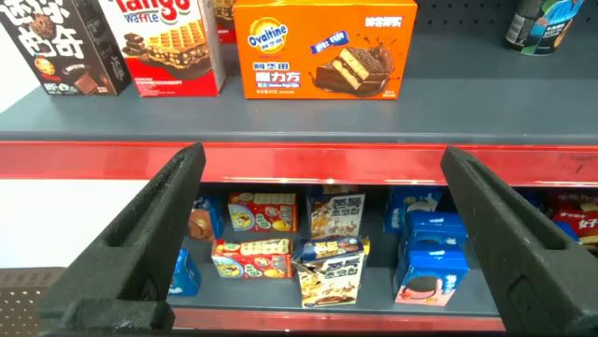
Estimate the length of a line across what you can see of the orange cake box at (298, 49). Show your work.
Real span ≈ 17.0 cm
Opposite edges: (238, 49), (407, 49)
Apparent span = 407 - 238 = 169 px
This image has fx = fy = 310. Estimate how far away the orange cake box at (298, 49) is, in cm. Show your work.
Depth = focal length × real span / apparent span = 310 × 17.0 / 169 = 31.2 cm
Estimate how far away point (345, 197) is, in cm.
56.9
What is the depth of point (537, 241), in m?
0.083
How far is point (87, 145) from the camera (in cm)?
29.0
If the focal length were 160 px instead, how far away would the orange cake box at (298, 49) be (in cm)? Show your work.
Depth = focal length × real span / apparent span = 160 × 17.0 / 169 = 16.1 cm
